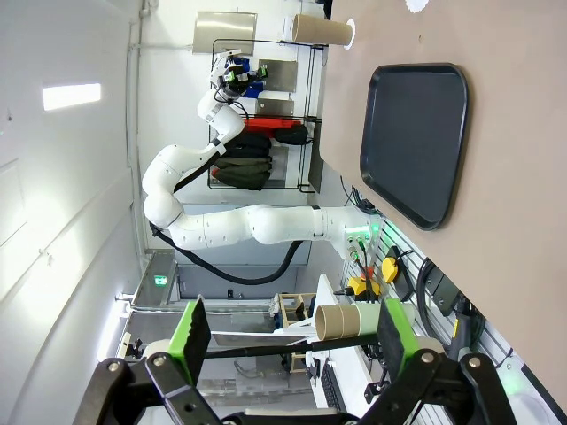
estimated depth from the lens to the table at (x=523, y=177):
0.3 m
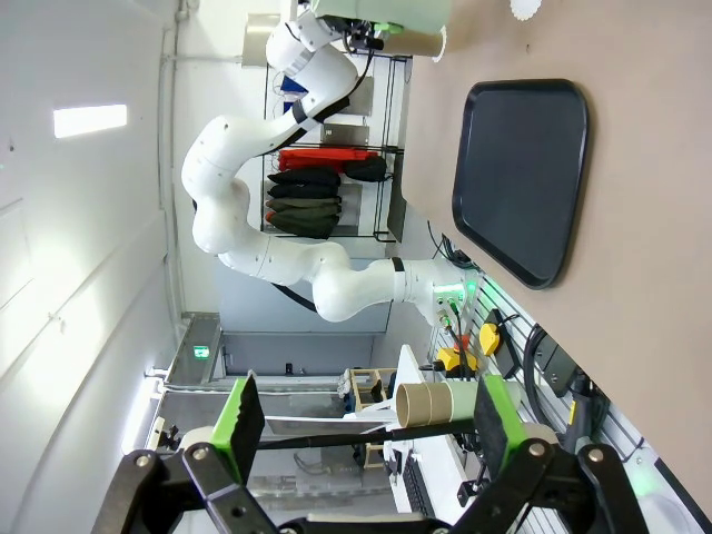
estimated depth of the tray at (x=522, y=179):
0.5 m
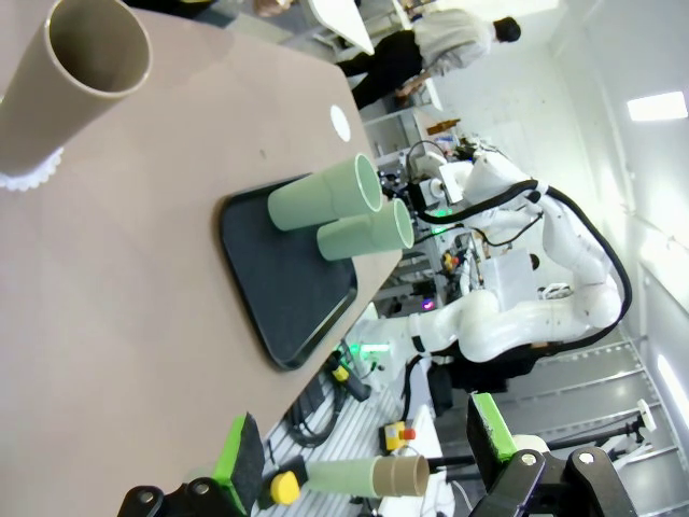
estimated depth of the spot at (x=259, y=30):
2.4 m
